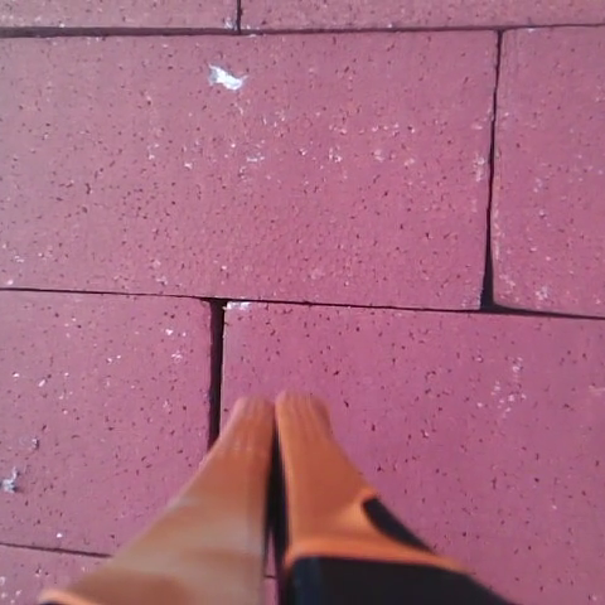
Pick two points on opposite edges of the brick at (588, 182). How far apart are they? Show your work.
Actual span ≈ 11.5 cm
Endpoints: (588, 29), (588, 314)
Apparent span = 314 - 29 = 285 px
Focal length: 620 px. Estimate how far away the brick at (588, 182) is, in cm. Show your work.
Depth = focal length * actual span / apparent span = 620 * 11.5 / 285 = 25.0 cm
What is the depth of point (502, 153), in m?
0.260
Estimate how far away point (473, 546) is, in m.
0.262
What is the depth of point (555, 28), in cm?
25.6
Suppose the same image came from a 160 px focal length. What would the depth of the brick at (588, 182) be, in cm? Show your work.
Depth = focal length * actual span / apparent span = 160 * 11.5 / 285 = 6.5 cm
